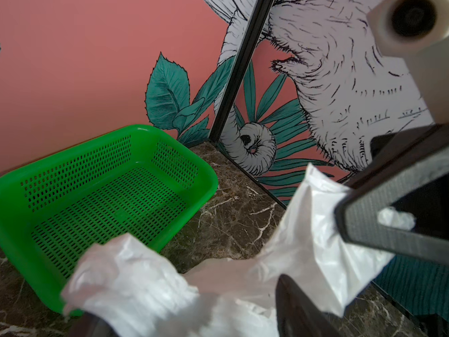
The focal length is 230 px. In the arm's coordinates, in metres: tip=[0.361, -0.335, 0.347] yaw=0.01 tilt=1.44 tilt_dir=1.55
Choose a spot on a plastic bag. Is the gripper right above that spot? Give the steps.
Plastic bag: at (155, 309)
Where the gripper would land: (197, 286)
Offset right in the image ≈ -0.016 m
Offset up in the image ≈ -0.011 m
Image right, in the arm's axes = (cos(yaw), sin(yaw)) = (cos(0.01), sin(0.01)) = (1.000, 0.010)
Image up, in the arm's axes = (-sin(yaw), cos(yaw)) = (-0.010, 1.000)
Move = offset right * image right + offset up * image up = -0.016 * (1.000, 0.010) + (-0.011) * (-0.010, 1.000) = (-0.016, -0.011) m
New position = tip + move = (0.361, -0.335) + (-0.016, -0.011) = (0.345, -0.346) m
Length of the move = sqrt((-0.016)^2 + (-0.011)^2) = 0.019 m
Lined up (within 0.02 m)? 0.019 < 0.02, so yes
